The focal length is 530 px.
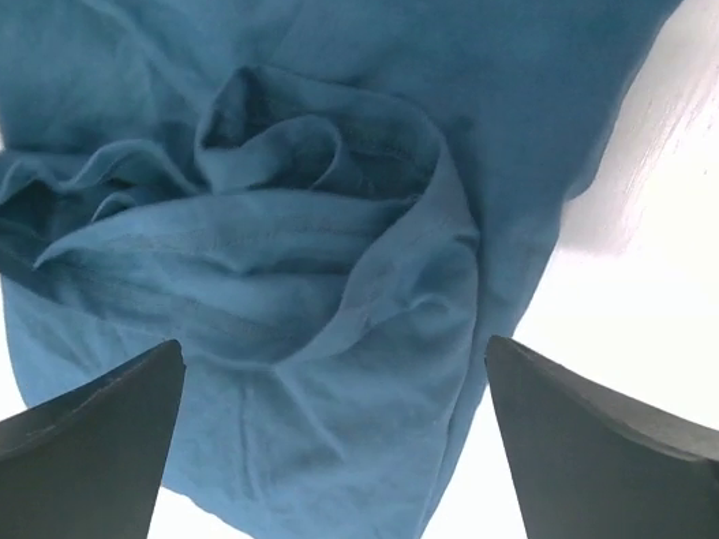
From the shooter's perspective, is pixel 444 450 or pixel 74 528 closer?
pixel 74 528

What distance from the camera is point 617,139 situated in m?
0.17

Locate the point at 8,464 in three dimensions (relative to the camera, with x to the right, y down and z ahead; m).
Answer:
(-0.048, 0.027, 0.069)

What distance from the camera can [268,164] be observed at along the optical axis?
7.35 inches

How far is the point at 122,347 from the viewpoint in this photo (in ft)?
0.78

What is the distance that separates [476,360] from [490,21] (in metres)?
0.11

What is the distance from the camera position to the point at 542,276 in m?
0.19

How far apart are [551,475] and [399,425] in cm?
9.8

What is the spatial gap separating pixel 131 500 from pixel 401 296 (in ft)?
0.33

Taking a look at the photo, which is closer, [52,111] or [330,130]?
[330,130]

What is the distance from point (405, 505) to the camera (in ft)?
0.72

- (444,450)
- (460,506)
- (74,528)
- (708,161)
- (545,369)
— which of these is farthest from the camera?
(460,506)

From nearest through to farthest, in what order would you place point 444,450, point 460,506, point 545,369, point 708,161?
point 545,369 < point 708,161 < point 444,450 < point 460,506

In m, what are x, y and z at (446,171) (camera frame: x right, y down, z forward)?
(0.027, -0.030, 0.167)

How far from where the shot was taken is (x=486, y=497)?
23.0 centimetres

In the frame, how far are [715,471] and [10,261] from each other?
0.837 feet

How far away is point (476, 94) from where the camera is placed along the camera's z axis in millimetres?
174

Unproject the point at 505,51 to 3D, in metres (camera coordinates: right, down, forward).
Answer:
(0.045, -0.067, 0.167)

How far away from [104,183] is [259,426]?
0.403 ft

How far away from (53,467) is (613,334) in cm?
17.5

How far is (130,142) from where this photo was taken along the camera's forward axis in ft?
0.66

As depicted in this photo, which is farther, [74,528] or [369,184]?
[369,184]

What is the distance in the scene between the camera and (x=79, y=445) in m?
0.09
